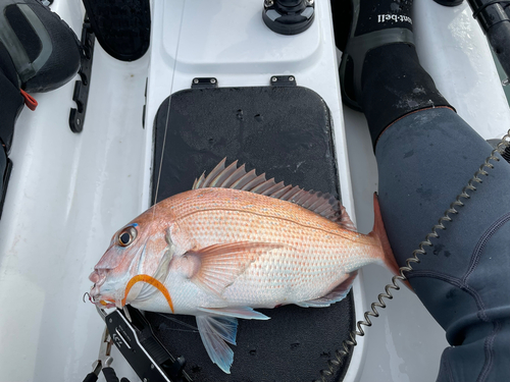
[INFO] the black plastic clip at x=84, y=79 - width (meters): 0.024
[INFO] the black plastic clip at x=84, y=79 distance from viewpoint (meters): 0.891
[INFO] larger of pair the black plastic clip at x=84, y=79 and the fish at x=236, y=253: fish
